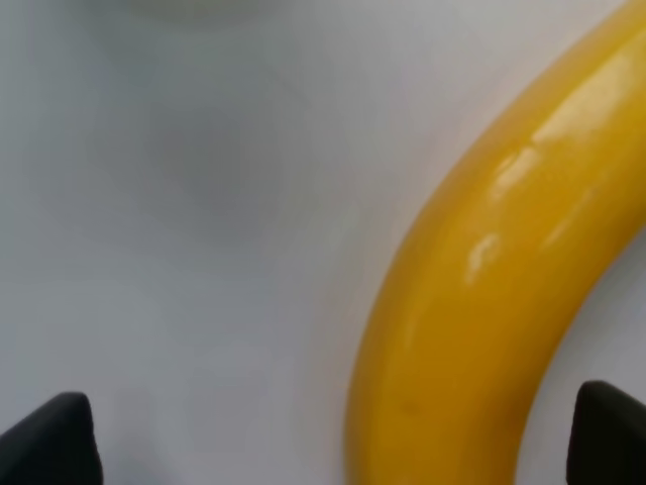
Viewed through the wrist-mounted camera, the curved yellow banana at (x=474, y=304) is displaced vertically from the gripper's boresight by 2.1 cm up.
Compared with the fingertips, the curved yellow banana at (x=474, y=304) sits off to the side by 2.4 cm to the right.
